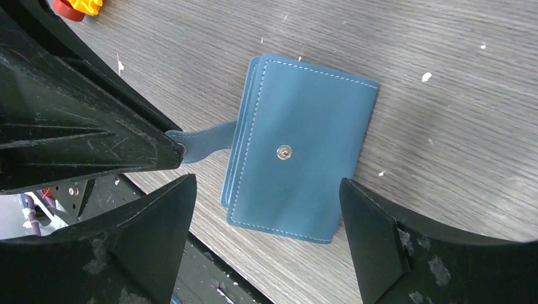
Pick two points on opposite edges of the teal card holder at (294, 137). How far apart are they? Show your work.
Real size ≈ 10.3 cm
Edge pixels: (240, 226), (287, 58)
Size in pixels = √((287 − 240)² + (226 − 58)²) = 174 px
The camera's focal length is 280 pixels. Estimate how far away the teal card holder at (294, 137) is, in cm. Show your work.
Depth = focal length × real size ÷ size in pixels = 280 × 10.3 ÷ 174 = 16.6 cm
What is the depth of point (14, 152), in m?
0.114
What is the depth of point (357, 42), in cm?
17.3
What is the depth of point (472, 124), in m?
0.148
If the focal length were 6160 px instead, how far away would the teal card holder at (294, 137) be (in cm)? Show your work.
Depth = focal length × real size ÷ size in pixels = 6160 × 10.3 ÷ 174 = 364.6 cm
